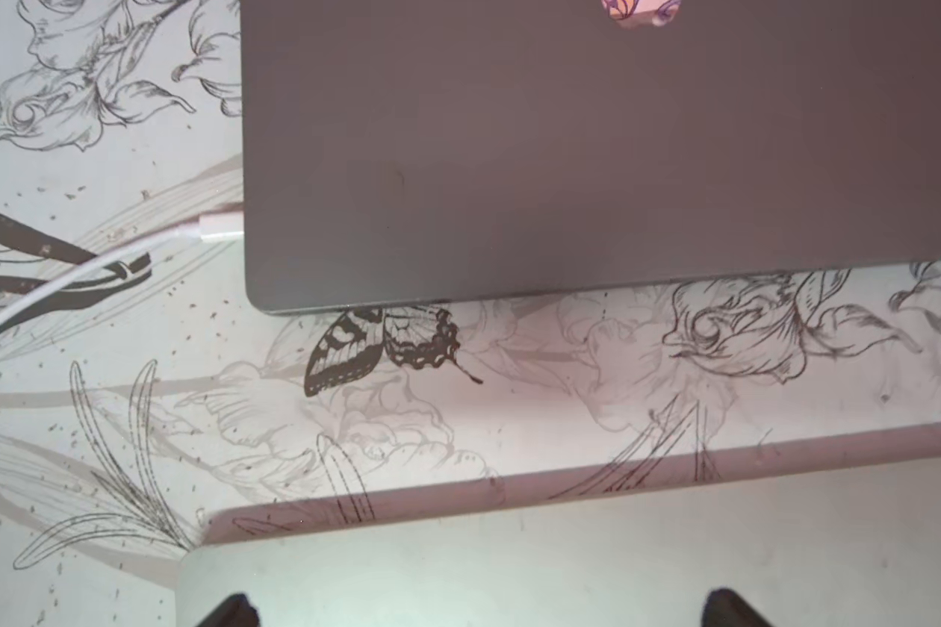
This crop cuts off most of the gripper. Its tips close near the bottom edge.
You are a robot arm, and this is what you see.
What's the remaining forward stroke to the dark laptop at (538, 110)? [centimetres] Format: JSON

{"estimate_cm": 14.2}

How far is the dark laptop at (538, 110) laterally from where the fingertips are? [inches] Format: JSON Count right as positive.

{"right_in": 0.8}

